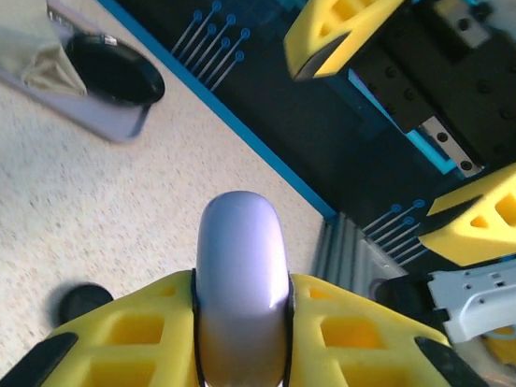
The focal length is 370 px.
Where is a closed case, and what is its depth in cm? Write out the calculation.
Location: (241, 284)
Edges: (195, 288), (291, 288)
Size in the image = 291 − 195 = 96 px
Real size ≈ 2.0 cm
Depth = focal length × real size / size in the image = 370 × 2.0 / 96 = 7.7 cm
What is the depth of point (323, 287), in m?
0.078
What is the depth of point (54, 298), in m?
0.303
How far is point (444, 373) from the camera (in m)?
0.053
